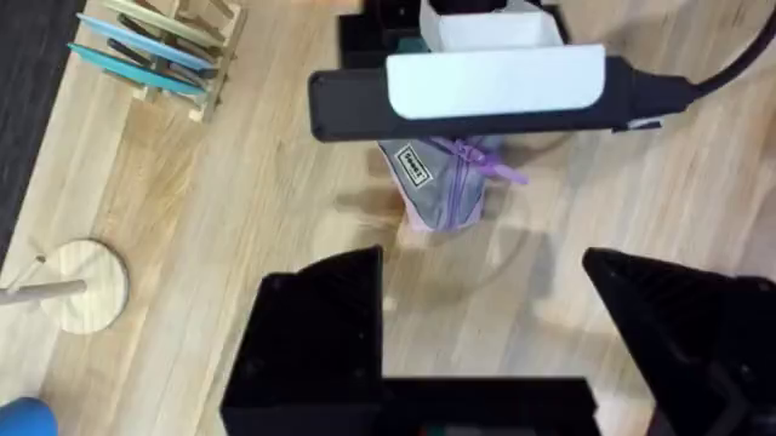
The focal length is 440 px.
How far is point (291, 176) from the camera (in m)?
0.463
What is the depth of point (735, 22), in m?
0.424
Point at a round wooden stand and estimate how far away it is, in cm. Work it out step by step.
Pixel: (85, 310)
Opposite edges: (80, 333), (91, 241)
Span in the image = sqrt((91 - 80)^2 + (333 - 241)^2) = 93 px
Real span ≈ 10.1 cm
Distance from the camera = focal length * real span / span in the image = 440 * 10.1 / 93 = 47.8 cm
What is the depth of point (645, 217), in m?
0.429
